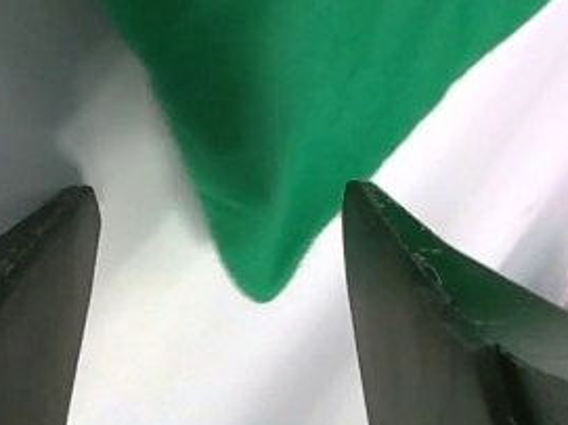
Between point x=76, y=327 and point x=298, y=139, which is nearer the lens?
Point x=76, y=327
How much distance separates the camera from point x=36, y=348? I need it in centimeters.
11.4 centimetres
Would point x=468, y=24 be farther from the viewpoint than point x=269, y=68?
Yes
